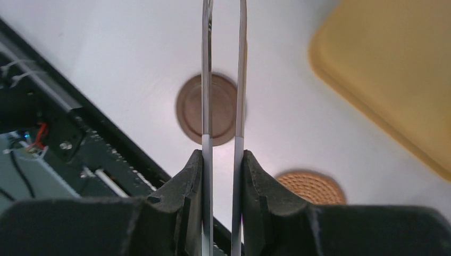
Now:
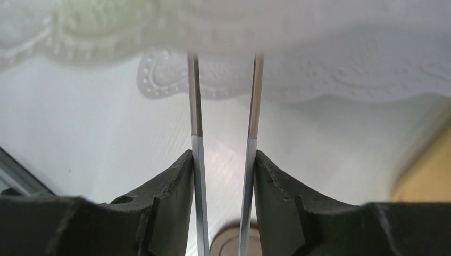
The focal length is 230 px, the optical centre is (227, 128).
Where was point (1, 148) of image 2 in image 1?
out of view
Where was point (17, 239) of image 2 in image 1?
on the gripper
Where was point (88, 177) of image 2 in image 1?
[79, 39]
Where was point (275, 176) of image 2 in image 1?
on the gripper
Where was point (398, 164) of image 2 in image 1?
[319, 21]
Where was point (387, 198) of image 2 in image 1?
[309, 47]
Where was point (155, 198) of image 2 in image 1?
on the gripper
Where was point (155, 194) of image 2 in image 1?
on the gripper
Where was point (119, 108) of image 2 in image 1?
out of view
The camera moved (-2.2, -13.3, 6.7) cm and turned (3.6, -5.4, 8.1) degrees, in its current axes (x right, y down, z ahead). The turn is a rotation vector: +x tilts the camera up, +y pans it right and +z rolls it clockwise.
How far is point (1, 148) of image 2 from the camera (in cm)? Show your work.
Match in image 1: out of view, so can't triangulate
Estimated depth: about 32.0 cm
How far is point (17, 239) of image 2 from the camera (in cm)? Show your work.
Match in image 1: it moves with the camera, so can't triangulate
Estimated depth: about 3.1 cm
